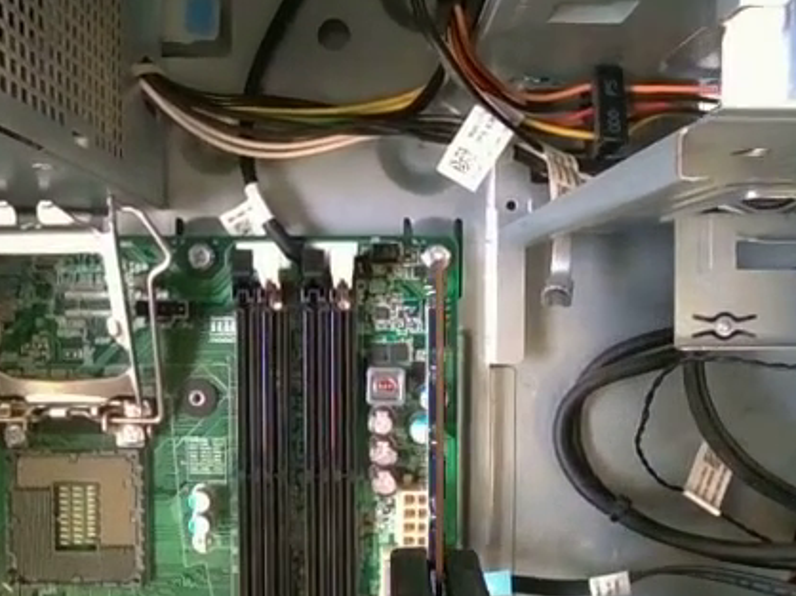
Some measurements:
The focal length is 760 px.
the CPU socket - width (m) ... 0.040
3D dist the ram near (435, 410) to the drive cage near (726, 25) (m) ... 0.156
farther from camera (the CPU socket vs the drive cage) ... CPU socket
